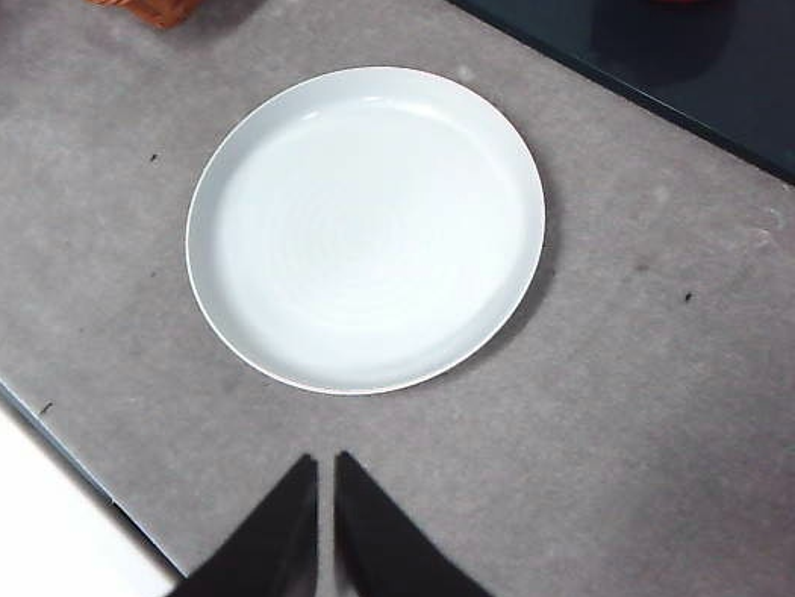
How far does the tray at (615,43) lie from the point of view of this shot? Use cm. Relative to the camera, the tray at (615,43) sits at a depth of 36.8cm.
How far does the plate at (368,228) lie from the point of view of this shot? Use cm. The depth at the plate at (368,228) is 36.4cm.
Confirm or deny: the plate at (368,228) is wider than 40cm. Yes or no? no
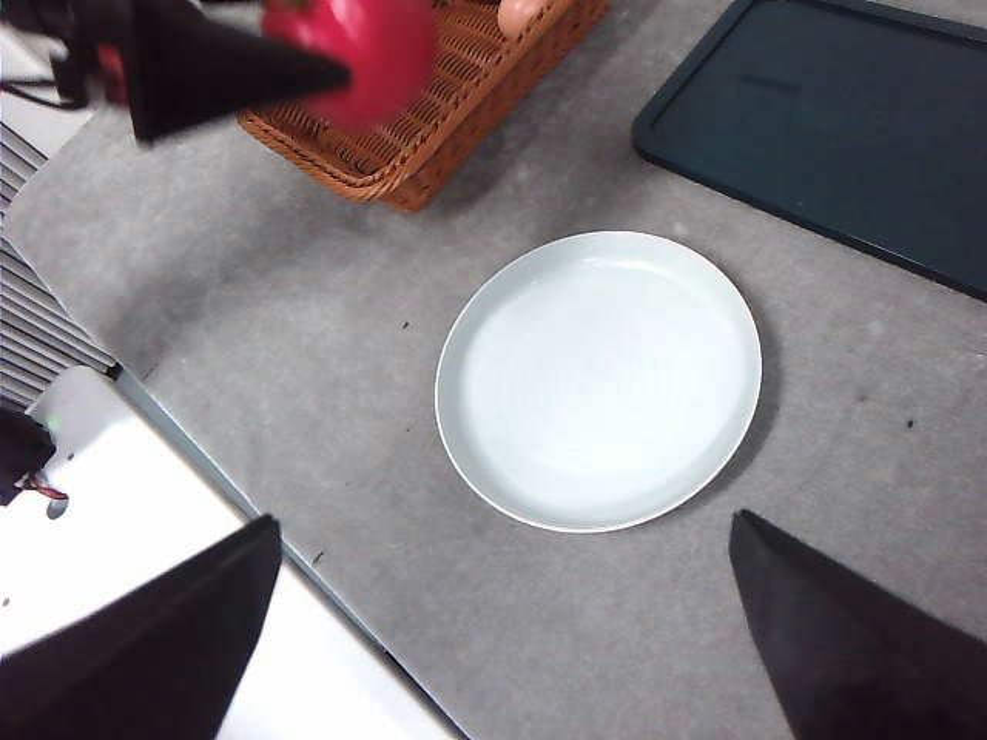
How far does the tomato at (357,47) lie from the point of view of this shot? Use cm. Relative to the camera, the tomato at (357,47) sits at a depth of 29.1cm.
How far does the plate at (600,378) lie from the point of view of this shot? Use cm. The depth at the plate at (600,378) is 40.3cm.
